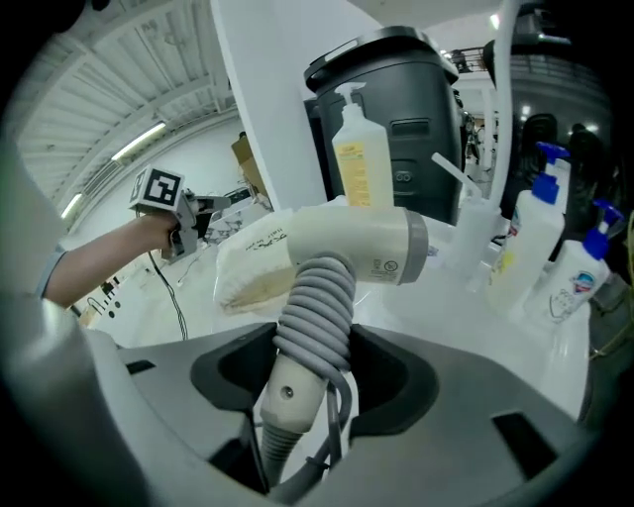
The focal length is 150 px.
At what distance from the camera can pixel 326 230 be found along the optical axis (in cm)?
10.3

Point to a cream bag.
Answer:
(252, 262)

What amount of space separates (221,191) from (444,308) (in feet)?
14.40

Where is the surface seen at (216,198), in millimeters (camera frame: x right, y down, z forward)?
(-203, -109, 261)

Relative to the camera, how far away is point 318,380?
7.3 cm

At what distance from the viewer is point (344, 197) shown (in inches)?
19.87

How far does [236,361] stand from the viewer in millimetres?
60

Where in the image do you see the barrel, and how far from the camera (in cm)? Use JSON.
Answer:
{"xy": [347, 244], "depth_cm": 10.1}

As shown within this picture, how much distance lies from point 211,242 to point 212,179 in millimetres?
3459

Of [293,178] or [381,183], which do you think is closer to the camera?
[381,183]

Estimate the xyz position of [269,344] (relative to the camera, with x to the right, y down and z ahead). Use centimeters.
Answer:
(-3.1, 6.2, 8.9)

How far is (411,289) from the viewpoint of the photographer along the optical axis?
0.840 ft

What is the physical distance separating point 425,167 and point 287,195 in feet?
1.76

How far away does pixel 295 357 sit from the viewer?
0.08 m

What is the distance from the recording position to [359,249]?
10.0 cm

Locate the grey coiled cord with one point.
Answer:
[318,296]

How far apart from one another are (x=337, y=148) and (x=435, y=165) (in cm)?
34.9

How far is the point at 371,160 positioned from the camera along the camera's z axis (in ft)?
0.76

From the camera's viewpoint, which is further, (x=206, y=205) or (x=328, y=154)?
(x=328, y=154)

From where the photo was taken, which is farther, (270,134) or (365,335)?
(270,134)
